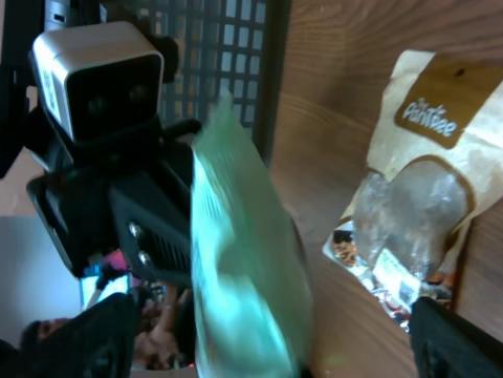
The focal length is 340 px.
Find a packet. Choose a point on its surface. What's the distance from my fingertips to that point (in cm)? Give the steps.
Where the fingertips would meet: at (280, 312), depth ≈ 9.5 cm
Packet: at (474, 116), depth ≈ 23.1 cm
Forward = object depth - fingertip depth = 23.1 - 9.5 = 13.6 cm
Right of the fingertips ≈ 13.2 cm
Down from the fingertips ≈ -8.4 cm
Straight-line distance = √(forward² + right² + down²) = √(13.6² + 13.2² + (-8.4)²) = 20.7 cm
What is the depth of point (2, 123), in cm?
20.2
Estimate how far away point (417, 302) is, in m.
0.093
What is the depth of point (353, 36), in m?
0.385
